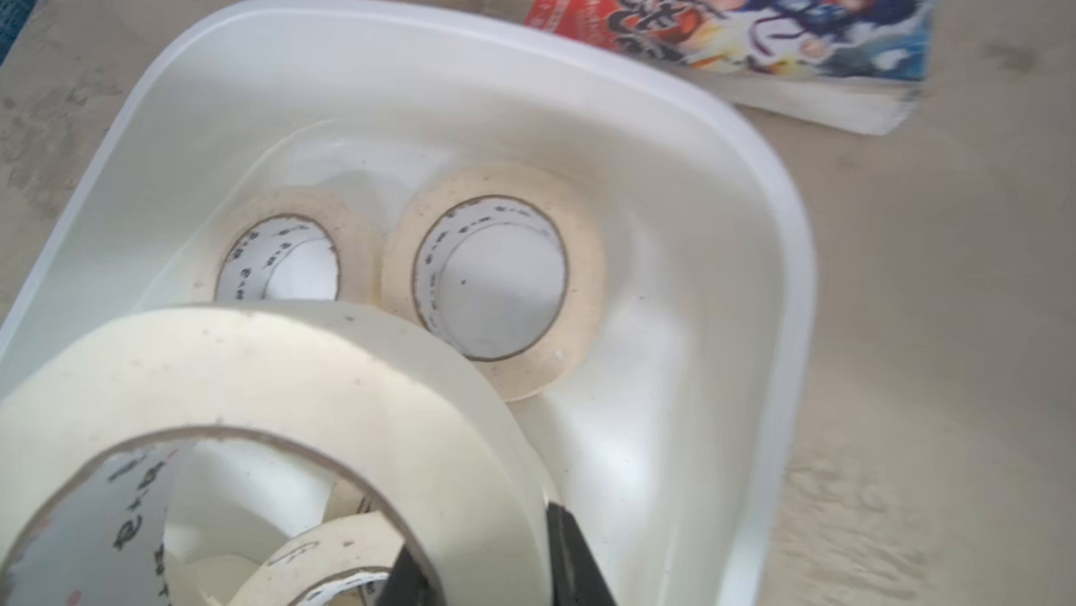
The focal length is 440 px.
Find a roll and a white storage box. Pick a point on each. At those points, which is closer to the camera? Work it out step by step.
Roll: pixel (522, 324), depth ≈ 25.4 cm
White storage box: pixel (351, 97), depth ≈ 29.4 cm
Comparison: 25.4 < 29.4
Closer: roll
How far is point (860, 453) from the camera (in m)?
0.21
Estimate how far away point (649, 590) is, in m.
0.22
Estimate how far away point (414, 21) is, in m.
0.21
